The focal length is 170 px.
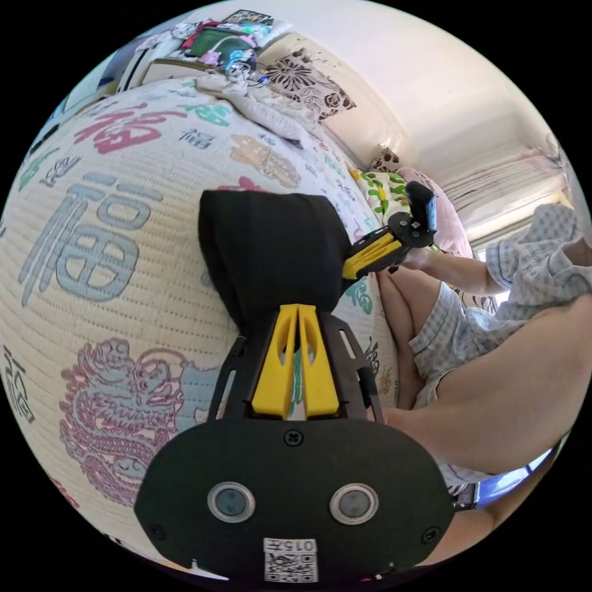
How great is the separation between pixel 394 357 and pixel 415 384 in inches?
4.28

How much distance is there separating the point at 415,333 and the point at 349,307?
9.72 inches

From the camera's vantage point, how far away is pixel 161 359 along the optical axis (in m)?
0.096

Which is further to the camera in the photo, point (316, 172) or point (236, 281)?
point (316, 172)

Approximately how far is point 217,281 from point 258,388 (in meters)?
0.106

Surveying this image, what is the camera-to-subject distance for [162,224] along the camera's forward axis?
12.1 cm

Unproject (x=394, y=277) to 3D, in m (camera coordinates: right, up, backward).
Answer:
(0.243, 0.062, -0.394)

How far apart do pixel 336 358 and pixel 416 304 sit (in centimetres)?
38.8

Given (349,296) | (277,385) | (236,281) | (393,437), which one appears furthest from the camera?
(349,296)

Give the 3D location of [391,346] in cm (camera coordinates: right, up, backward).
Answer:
(23.2, -11.1, -38.9)

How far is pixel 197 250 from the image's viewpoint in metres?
0.141

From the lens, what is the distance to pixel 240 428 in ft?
0.154

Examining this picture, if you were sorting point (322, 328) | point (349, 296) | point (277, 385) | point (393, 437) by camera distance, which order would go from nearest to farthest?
point (393, 437) < point (277, 385) < point (322, 328) < point (349, 296)

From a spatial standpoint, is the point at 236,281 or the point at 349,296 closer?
the point at 236,281

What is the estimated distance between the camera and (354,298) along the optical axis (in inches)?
11.64

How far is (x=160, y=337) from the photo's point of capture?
10.1cm

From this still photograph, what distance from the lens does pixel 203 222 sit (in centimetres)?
14.0

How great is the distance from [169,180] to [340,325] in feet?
0.743

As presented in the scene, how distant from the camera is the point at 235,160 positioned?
21.2 cm

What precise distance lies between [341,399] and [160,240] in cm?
17.7

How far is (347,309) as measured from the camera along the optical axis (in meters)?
0.271

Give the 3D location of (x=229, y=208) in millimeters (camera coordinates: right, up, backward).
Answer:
(-62, 84, -137)

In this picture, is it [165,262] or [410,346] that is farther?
[410,346]
